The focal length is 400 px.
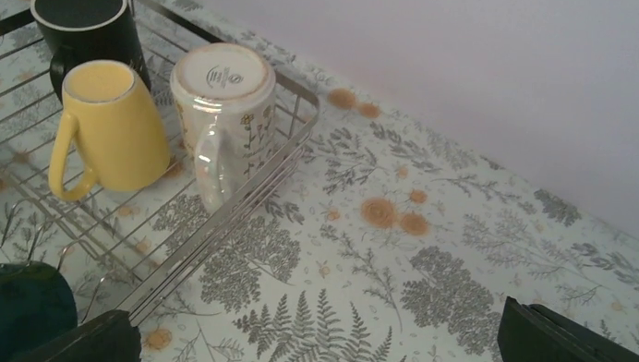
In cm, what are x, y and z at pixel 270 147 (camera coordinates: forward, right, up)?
(37.1, -4.6, 3.1)

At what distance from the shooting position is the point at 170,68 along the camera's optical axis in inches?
21.14

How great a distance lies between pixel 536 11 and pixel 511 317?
14.53 inches

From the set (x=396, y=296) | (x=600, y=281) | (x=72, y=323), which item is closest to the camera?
(x=72, y=323)

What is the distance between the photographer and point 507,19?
1.276 ft

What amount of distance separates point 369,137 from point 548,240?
24.0 cm

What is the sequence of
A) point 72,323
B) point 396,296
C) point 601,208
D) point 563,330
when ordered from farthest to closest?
1. point 601,208
2. point 396,296
3. point 72,323
4. point 563,330

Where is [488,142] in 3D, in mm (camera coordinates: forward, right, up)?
(497, 211, 48)

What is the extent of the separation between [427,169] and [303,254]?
0.193 metres

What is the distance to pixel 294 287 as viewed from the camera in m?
0.380

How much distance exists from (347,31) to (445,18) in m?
0.129

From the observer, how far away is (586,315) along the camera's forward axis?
40.0 cm

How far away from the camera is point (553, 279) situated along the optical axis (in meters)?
0.419

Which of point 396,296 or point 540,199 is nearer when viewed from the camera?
point 396,296

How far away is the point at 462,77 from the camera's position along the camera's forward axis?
45.7cm

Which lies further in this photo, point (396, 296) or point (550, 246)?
point (550, 246)

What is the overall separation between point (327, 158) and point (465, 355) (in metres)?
0.255

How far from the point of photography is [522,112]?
0.443m

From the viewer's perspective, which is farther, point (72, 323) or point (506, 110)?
point (506, 110)

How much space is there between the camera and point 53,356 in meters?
0.068

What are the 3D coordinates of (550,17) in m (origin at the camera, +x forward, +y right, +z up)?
(0.365, 0.213, 0.151)

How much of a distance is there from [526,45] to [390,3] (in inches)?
5.99

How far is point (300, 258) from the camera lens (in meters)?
0.399
